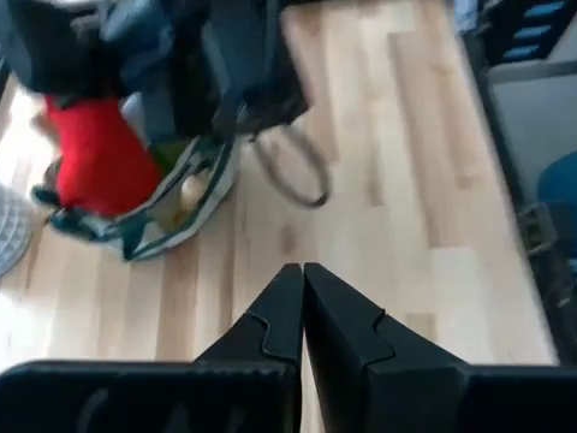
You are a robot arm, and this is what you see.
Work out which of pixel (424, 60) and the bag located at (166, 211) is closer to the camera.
The bag located at (166, 211).
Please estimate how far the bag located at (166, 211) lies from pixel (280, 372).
34.2cm.
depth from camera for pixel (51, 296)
46.5cm.
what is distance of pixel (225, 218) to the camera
48.8cm.
